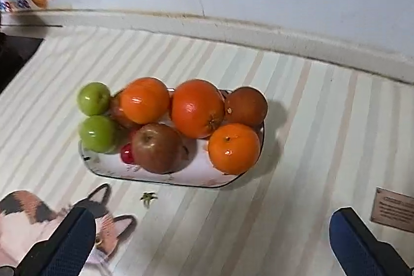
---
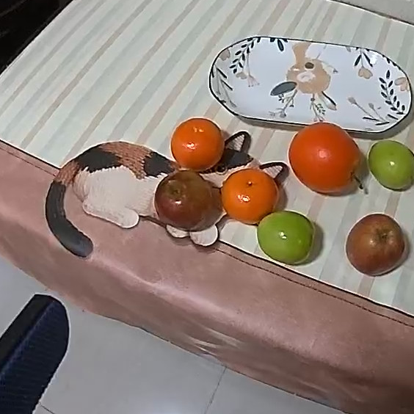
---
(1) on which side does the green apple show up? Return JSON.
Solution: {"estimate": "right"}
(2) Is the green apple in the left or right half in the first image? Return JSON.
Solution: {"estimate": "left"}
